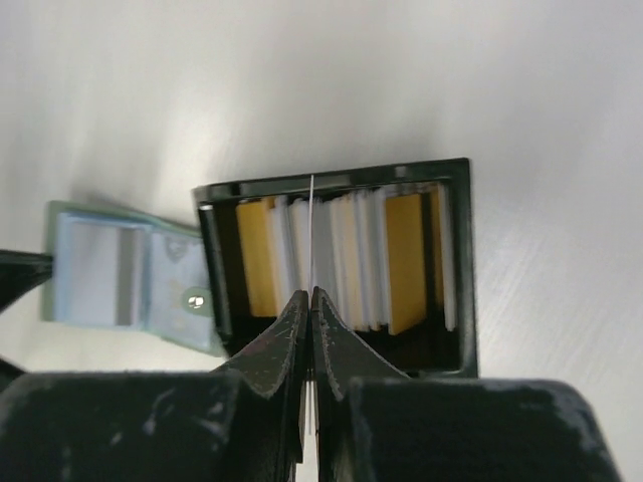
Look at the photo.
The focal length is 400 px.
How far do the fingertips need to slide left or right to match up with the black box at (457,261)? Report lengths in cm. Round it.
Estimate: 8 centimeters right.
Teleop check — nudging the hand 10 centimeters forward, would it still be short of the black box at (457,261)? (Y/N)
N
